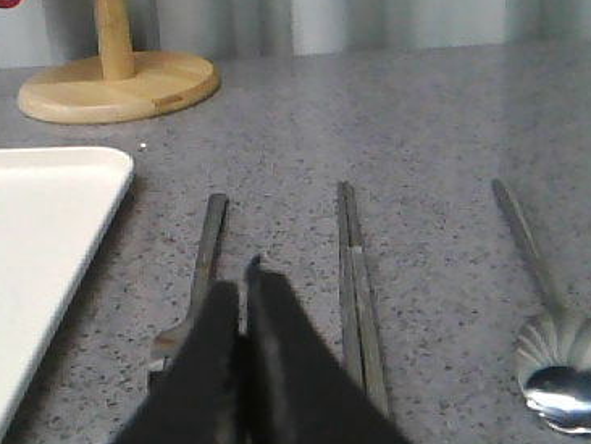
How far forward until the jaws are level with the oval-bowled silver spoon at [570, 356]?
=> 12.1 centimetres.
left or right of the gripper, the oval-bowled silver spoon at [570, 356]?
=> Right.
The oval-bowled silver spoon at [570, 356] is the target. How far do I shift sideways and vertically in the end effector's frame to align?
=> Right by 10.6 centimetres, down by 9.4 centimetres.
